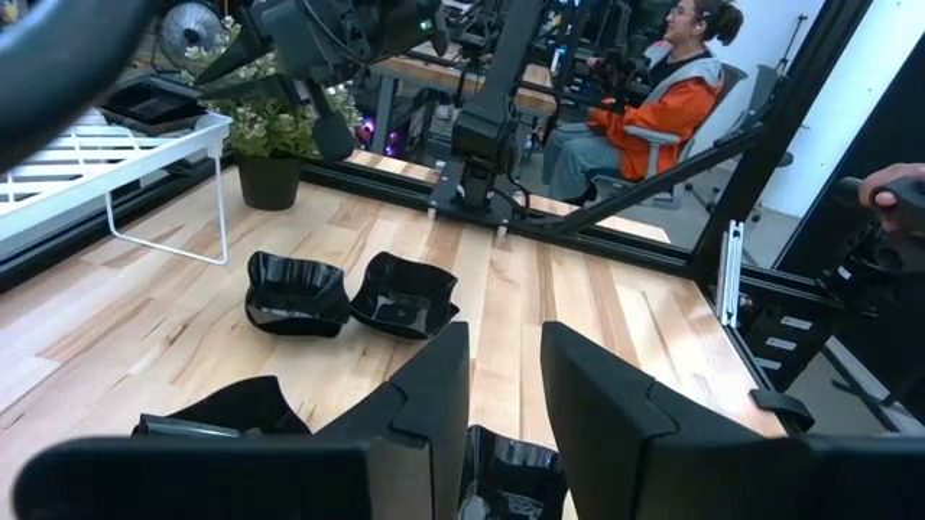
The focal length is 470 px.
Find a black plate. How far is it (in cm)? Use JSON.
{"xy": [402, 305], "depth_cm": 45.6}
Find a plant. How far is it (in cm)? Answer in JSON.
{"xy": [270, 129], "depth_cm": 49.5}
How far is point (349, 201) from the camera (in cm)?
65.4
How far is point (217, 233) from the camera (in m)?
0.52
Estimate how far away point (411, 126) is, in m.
2.38
